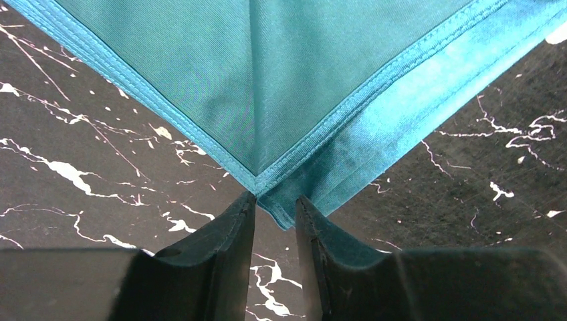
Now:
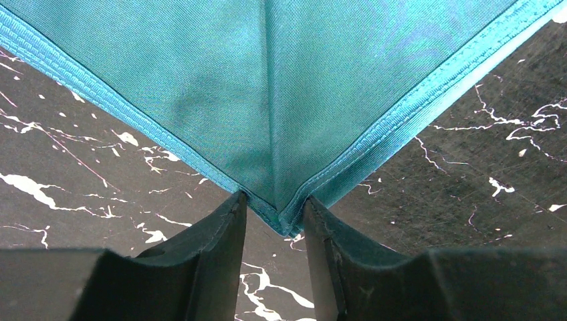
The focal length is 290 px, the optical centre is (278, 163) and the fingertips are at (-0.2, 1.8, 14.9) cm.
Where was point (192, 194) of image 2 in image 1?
[216, 187]
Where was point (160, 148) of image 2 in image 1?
[190, 142]
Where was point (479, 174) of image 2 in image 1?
[481, 179]
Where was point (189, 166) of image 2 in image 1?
[214, 160]
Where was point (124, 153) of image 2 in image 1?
[158, 146]
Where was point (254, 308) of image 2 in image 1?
[264, 301]
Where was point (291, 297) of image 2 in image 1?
[301, 291]
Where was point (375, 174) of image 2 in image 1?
[384, 174]
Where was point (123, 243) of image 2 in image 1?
[148, 230]
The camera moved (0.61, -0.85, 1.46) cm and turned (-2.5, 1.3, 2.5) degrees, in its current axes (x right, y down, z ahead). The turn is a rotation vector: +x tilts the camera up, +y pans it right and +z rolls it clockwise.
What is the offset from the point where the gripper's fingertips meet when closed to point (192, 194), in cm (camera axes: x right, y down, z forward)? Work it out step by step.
Match in image 1: (216, 187)
Lens distortion: small
Without the rotation = (216, 187) rotated by (2.5, -1.3, -2.5) degrees = (210, 177)
Shift in x = 210 − 192 = 18 px
Pixels from centre = 210 − 278 = -68 px
Depth = (focal length × move right − pixels from centre × move ahead) / shift = (290 × 0.61 − (-68) × 1.46) / 18 = (176.9 − (-99.28)) / 18 = 276.18 / 18 = 15.3 cm
Right of the camera = (x − centre x) × depth / focal length = (192 − 278) × 15.3 / 290 = -4.5 cm
Down from the camera = (y − centre y) × depth / focal length = (194 − 163) × 15.3 / 290 = 1.6 cm
Offset = (right, down, depth) − fingertips = (-4.5, 1.6, 15.3) − (-0.2, 1.8, 14.9) = (-4.3, -0.2, 0.4) cm
Would the fingertips close on that exact spot? maybe
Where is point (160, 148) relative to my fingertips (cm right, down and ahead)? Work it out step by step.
Match in image 1: (190, 142)
Lens distortion: small, but there's too little parallax to triangulate reliably
Depth ≈ 14.0 cm
Right of the camera = (x − centre x) × depth / focal length = (160 − 278) × 14.0 / 290 = -5.7 cm
Down from the camera = (y − centre y) × depth / focal length = (148 − 163) × 14.0 / 290 = -0.7 cm
Offset = (right, down, depth) − fingertips = (-5.7, -0.7, 14.0) − (-0.2, 1.8, 14.9) = (-5.5, -2.5, -0.9) cm
Would the fingertips close on that exact spot? no
